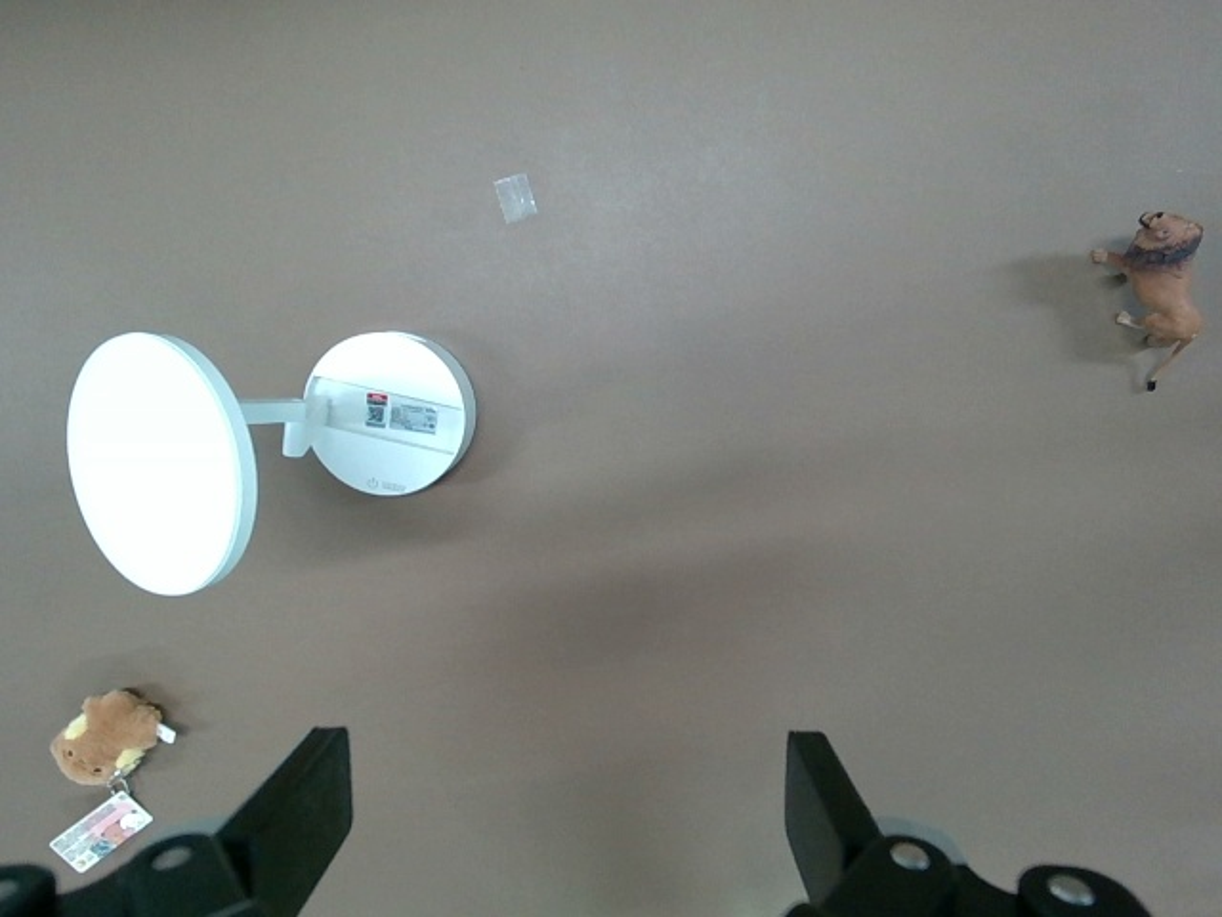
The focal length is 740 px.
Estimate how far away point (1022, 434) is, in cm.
55.0
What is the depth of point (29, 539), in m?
0.590
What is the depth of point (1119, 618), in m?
0.575
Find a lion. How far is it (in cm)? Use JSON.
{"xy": [1156, 262], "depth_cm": 48.5}
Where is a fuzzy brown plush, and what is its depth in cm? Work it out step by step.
Location: (104, 744)
Edge pixels: (81, 714), (136, 764)
Span in pixels = sqrt((136 - 81)**2 + (764 - 714)**2) = 74 px
Real span ~ 5.8 cm
Depth = focal length * real span / span in pixels = 740 * 5.8 / 74 = 58.0 cm
